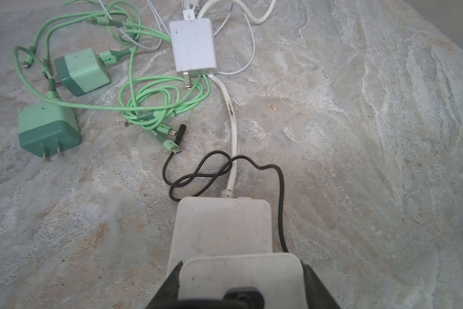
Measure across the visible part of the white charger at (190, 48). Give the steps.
Actual span: about 4.9 cm
Opposite edges: (173, 51), (213, 45)
Span in pixels = sqrt((213 - 173)^2 + (51 - 45)^2) = 40 px
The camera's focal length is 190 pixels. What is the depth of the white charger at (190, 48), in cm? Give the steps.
Distance = focal length * actual span / span in pixels = 190 * 4.9 / 40 = 23.3 cm
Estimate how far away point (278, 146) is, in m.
0.221
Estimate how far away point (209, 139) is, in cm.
22.2
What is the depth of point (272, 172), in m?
0.207
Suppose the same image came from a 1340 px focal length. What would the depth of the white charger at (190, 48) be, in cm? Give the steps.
Distance = focal length * actual span / span in pixels = 1340 * 4.9 / 40 = 164.2 cm
